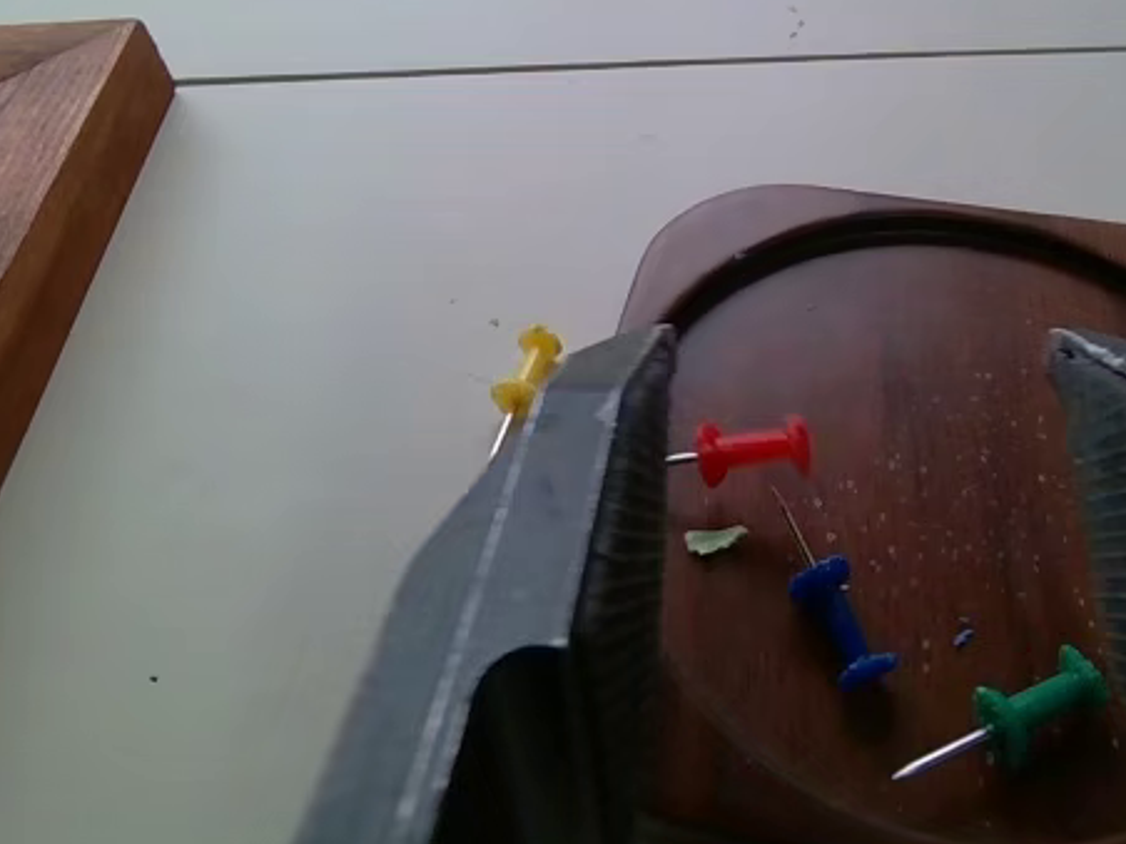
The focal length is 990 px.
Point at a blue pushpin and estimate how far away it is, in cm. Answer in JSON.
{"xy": [820, 586], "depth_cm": 12.0}
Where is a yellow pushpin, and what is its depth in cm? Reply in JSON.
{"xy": [539, 344], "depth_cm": 15.5}
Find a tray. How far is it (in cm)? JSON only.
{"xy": [875, 317], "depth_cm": 15.0}
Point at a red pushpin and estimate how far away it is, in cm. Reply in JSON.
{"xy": [721, 454], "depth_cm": 13.1}
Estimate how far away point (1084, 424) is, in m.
0.09
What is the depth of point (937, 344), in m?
0.15
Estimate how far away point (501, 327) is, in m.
0.16
